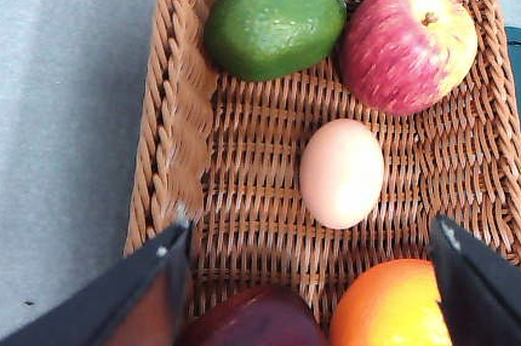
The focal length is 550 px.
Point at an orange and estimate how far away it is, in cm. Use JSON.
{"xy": [391, 345], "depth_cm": 23.4}
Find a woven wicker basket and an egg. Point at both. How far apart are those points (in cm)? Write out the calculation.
Woven wicker basket: at (222, 138), depth: about 29.9 cm
Egg: at (343, 166), depth: about 27.7 cm
Gap in the image plane: about 6.6 cm
Depth gap = 29.9 - 27.7 = 2.2 cm
Distance = sqrt(gap in the image plane^2 + depth gap^2) = sqrt(6.6^2 + 2.2^2) = 7.0 cm
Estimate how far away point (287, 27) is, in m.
0.278
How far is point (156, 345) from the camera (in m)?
0.102
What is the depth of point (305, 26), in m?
0.283
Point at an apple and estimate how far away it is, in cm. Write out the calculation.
Location: (407, 51)
Edge pixels: (354, 14), (458, 83)
Span in the image = sqrt((458 - 354)^2 + (83 - 14)^2) = 125 px
Actual span: about 6.8 cm
Distance = focal length * actual span / span in the image = 550 * 6.8 / 125 = 29.9 cm
